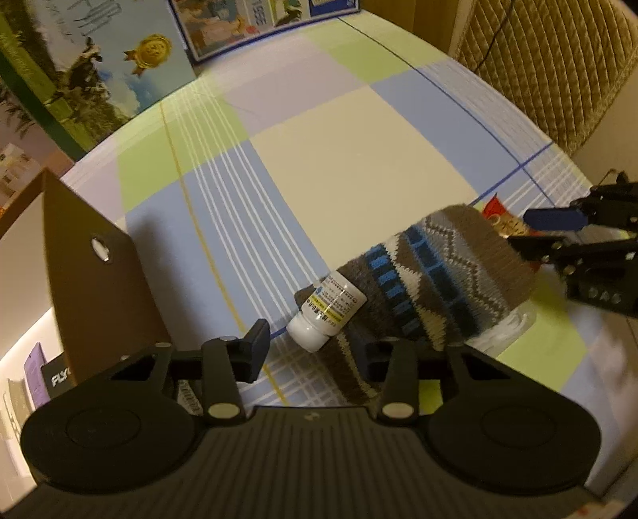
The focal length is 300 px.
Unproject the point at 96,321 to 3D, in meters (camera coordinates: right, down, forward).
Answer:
(-0.107, 0.034, 0.117)

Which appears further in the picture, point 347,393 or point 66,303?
point 347,393

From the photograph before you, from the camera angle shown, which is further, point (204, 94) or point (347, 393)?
point (204, 94)

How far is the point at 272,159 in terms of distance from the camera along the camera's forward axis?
9.94 inches

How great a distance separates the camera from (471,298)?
14.0 cm

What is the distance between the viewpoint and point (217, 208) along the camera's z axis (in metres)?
0.24

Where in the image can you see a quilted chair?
(550,68)

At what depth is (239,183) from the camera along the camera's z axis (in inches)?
9.69

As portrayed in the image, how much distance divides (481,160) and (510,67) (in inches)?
21.84

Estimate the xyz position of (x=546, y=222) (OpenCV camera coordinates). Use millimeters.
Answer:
(174, -23, 169)

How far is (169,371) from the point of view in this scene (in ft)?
0.25

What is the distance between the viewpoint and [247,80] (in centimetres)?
30.4

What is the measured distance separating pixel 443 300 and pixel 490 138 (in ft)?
0.67

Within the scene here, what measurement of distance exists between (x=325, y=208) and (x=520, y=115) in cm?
26.9

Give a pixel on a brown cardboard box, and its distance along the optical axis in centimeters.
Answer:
(91, 276), 13.6 centimeters

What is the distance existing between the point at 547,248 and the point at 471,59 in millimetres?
719

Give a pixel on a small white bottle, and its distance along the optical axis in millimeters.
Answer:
(326,311), 163 millimeters

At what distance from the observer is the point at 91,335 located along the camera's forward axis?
4.23 inches

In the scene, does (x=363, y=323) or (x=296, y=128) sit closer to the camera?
(x=363, y=323)

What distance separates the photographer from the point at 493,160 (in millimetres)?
236
